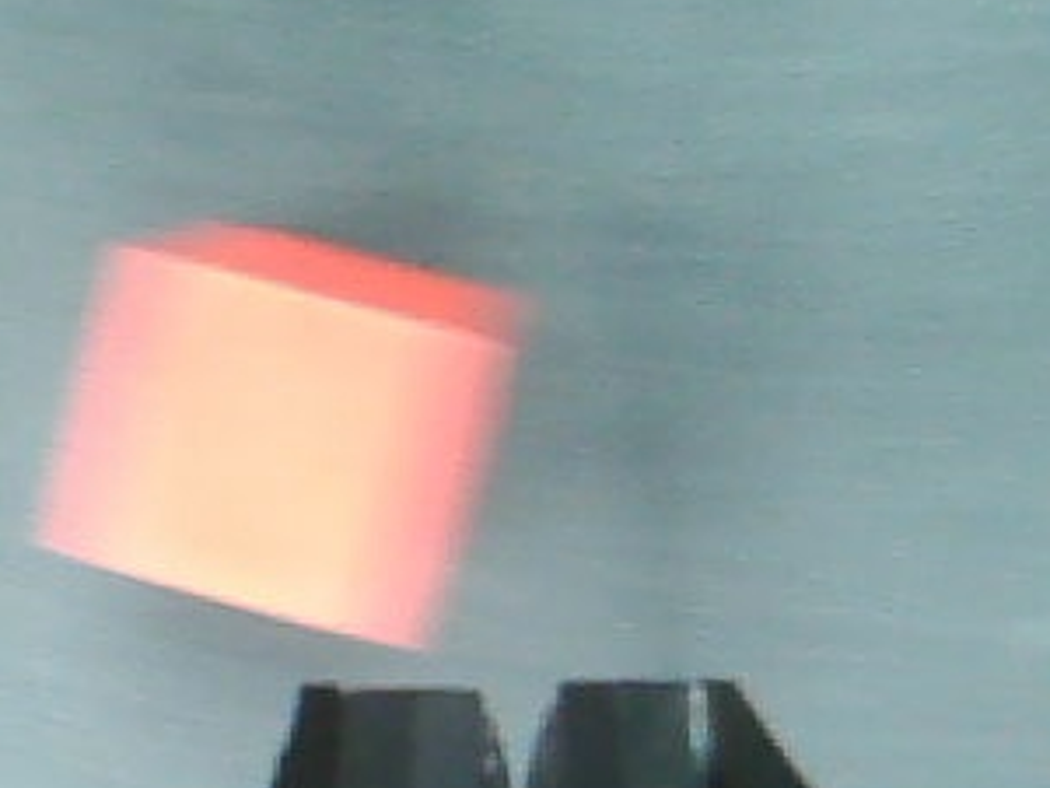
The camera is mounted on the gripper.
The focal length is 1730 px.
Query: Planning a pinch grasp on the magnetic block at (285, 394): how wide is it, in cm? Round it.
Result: The magnetic block at (285, 394) measures 5 cm across.
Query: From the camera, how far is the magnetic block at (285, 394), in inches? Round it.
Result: Along the camera's viewing axis, the magnetic block at (285, 394) is 7 in out.
